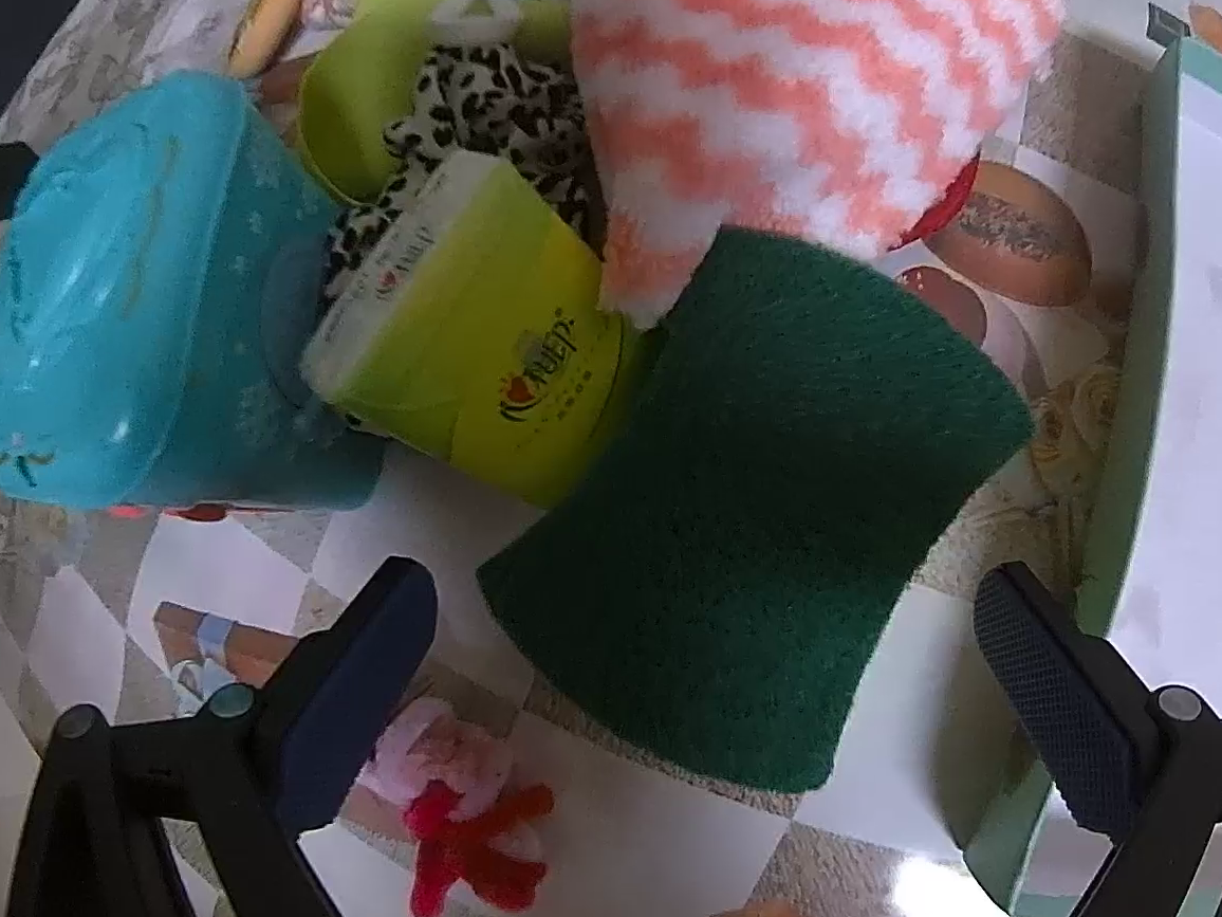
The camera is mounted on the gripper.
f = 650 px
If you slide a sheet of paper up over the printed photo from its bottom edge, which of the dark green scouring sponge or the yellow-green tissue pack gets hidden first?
The dark green scouring sponge
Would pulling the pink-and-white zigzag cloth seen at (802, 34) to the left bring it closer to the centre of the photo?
Yes
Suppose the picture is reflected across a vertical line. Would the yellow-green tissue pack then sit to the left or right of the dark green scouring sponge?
Right
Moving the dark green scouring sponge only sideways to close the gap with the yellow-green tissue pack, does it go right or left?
Left
